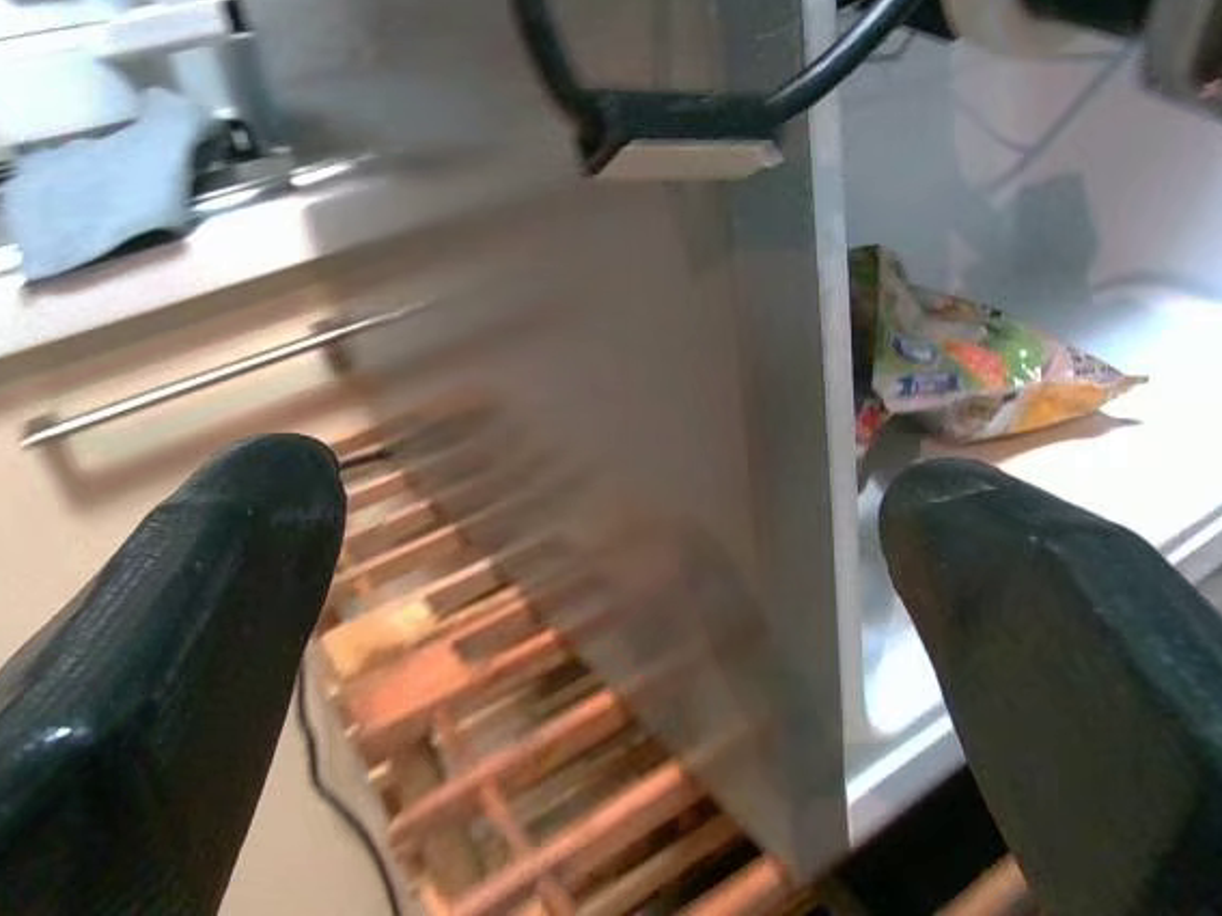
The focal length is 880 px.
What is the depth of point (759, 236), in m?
0.175
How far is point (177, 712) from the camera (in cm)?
6.2
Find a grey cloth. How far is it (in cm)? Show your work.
Location: (78, 199)
Edges: (11, 238), (200, 143)
Size in the image = √((200 − 11)² + (238 − 143)²) = 212 px
True size ≈ 12.8 cm
Distance from the camera = focal length × true size ÷ size in the image = 880 × 12.8 ÷ 212 = 53.1 cm
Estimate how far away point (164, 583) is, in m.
0.066
